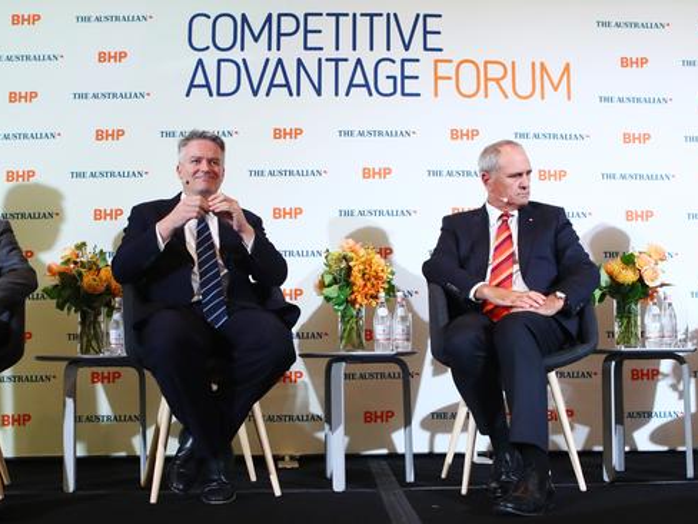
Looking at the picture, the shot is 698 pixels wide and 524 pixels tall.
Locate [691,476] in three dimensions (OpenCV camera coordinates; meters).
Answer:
(1.46, 0.91, 3.49)

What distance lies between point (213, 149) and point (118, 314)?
1.04m

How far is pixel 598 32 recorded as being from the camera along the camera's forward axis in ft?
15.1

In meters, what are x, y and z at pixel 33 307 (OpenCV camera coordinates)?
(-1.66, 0.24, 4.44)

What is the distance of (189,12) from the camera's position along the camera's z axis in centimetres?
457

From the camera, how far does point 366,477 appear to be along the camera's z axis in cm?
370

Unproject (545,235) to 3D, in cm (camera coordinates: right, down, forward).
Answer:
(81, -11, 341)

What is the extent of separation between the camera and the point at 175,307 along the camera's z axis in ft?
10.7

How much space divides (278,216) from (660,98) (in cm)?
221

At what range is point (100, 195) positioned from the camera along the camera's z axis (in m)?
4.47

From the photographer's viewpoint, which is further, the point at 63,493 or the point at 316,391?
the point at 316,391

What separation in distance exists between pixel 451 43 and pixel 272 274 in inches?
76.4

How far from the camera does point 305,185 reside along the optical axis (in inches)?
176

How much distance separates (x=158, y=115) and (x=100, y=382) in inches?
57.0

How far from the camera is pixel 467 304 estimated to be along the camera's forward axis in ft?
11.1

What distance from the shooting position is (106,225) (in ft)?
14.6

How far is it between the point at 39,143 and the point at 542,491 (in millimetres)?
3206

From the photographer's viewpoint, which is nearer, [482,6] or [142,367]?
[142,367]

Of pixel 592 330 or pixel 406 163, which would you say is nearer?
pixel 592 330

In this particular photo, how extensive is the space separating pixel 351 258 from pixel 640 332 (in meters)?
1.45

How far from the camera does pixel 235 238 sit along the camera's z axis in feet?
11.1
